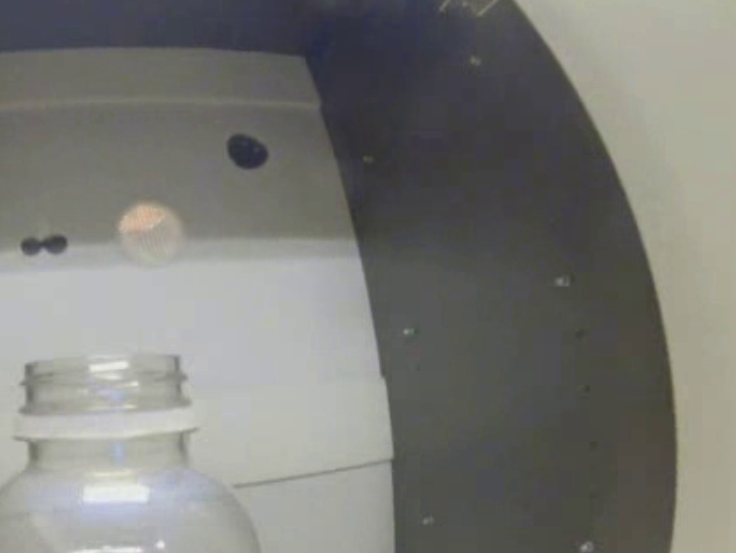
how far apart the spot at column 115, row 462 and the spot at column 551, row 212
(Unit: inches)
11.3 in
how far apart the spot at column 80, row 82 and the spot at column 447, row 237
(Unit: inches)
13.8 in
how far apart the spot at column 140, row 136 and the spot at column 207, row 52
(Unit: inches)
5.6 in
